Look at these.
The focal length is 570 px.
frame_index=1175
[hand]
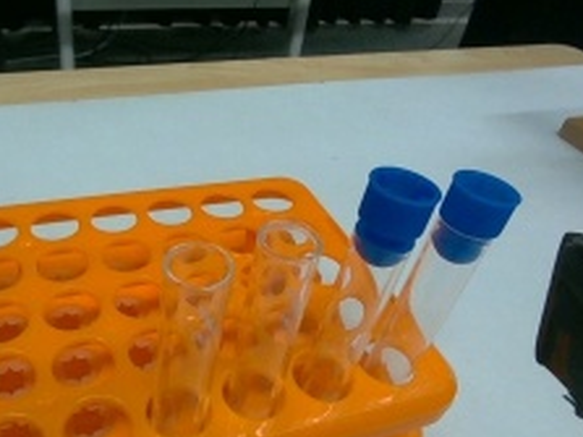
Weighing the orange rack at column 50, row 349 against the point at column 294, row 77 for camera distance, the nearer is the orange rack at column 50, row 349.
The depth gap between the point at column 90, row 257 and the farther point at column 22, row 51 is 1.648m.
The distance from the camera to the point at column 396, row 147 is 0.406m.
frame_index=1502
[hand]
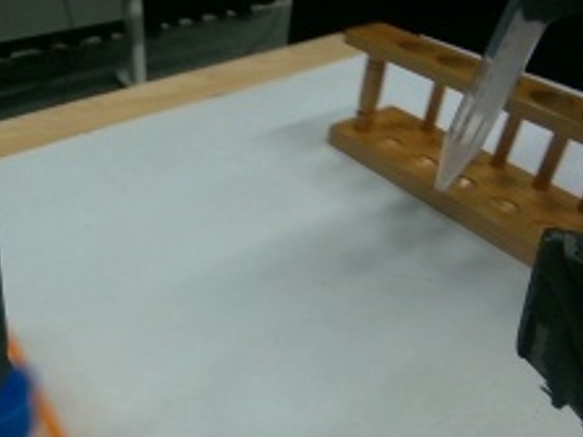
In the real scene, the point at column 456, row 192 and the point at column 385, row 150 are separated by 0.060m, point to point.
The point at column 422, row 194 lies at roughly 0.385m from the camera.
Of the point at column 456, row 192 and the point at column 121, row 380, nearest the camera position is the point at column 121, row 380.
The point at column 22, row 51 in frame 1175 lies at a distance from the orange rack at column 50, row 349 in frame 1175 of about 1.983m.
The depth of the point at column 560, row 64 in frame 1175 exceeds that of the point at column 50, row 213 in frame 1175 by 0.446m.
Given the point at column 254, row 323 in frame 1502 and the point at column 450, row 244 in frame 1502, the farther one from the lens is the point at column 450, row 244 in frame 1502.
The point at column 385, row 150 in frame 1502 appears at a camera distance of 0.407m.
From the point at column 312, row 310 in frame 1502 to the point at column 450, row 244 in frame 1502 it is 0.106m.
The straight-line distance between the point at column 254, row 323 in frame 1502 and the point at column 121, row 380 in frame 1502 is 0.072m.
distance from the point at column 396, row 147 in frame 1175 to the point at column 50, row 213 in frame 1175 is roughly 0.259m
